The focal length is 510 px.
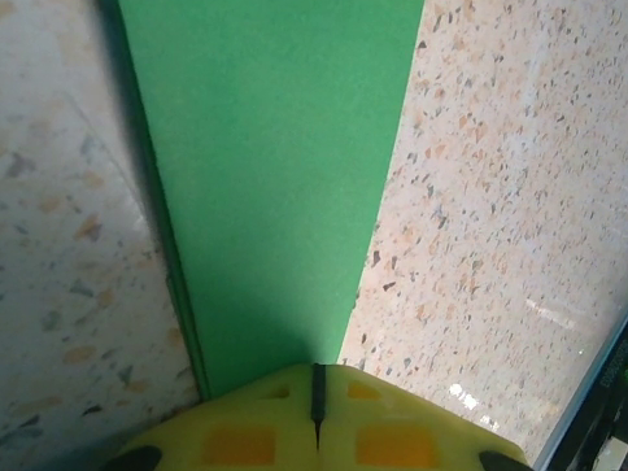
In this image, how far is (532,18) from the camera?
0.12 m

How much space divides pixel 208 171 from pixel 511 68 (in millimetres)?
87

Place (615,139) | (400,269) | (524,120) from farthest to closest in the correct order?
1. (615,139)
2. (524,120)
3. (400,269)

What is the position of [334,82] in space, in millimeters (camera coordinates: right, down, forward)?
(3, -22, 73)

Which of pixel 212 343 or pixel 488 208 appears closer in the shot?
pixel 212 343

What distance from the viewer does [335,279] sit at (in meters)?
0.09

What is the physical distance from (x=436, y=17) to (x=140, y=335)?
0.07 meters

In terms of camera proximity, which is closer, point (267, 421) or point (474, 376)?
point (267, 421)

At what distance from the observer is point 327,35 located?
0.07 metres

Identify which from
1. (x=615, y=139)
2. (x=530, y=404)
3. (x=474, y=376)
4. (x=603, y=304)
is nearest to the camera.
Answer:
(x=474, y=376)

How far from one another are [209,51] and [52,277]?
0.03 metres

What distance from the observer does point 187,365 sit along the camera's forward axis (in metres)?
0.07

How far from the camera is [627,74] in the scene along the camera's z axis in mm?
188

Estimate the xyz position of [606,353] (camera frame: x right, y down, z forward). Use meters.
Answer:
(0.214, 0.086, 0.373)

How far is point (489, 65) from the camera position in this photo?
4.28 inches

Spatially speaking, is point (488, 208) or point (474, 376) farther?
point (474, 376)

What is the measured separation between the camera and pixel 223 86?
0.06 metres

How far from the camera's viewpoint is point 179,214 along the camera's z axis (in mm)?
62

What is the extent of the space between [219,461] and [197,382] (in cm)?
1.1

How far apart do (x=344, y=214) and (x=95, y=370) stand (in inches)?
1.74

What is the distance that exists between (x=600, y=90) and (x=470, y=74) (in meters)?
0.09

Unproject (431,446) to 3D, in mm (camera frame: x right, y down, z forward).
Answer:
(16, 28, 69)

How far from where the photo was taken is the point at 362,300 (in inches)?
4.02
